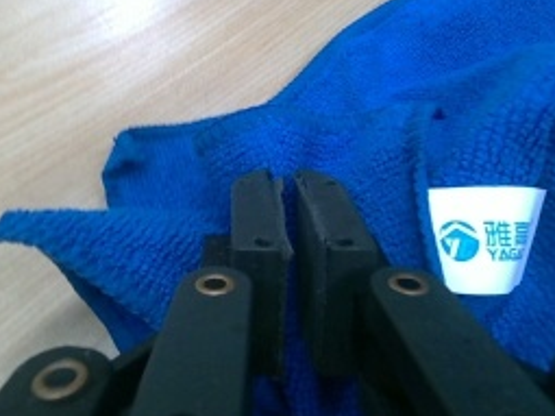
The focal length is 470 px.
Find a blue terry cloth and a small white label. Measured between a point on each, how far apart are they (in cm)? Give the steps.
Blue terry cloth: at (418, 99), depth ≈ 15.8 cm
Small white label: at (484, 216), depth ≈ 10.7 cm
Gap in the image plane ≈ 3.6 cm
Depth gap = 15.8 - 10.7 = 5.1 cm
Total distance = √(gap in the image plane² + depth gap²) = √(3.6² + 5.1²) = 6.2 cm
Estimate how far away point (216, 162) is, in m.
0.134
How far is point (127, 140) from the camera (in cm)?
14.7
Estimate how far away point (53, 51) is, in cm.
18.3
